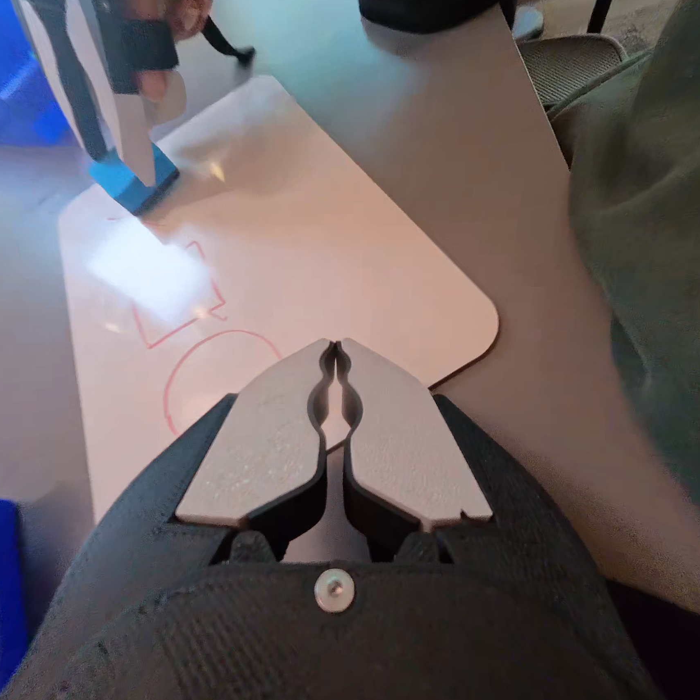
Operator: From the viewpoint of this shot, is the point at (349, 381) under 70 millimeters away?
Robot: no
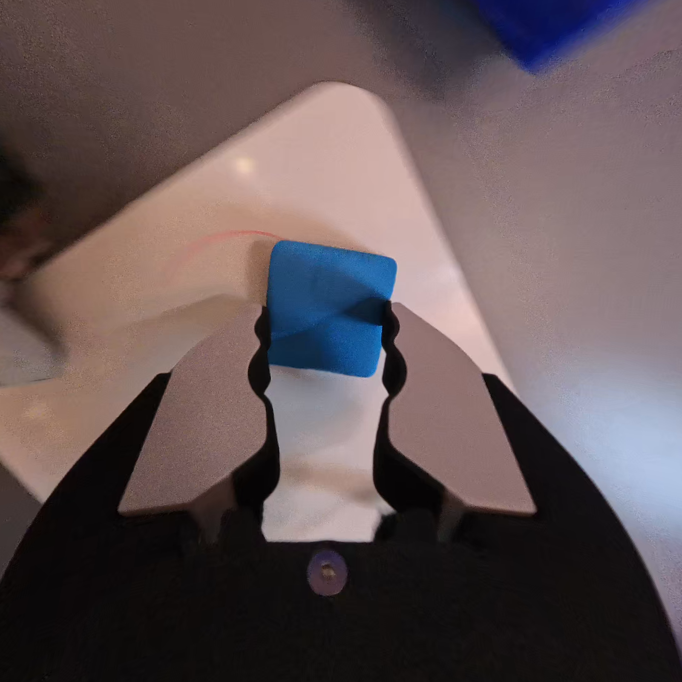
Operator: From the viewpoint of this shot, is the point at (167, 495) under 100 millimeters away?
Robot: yes
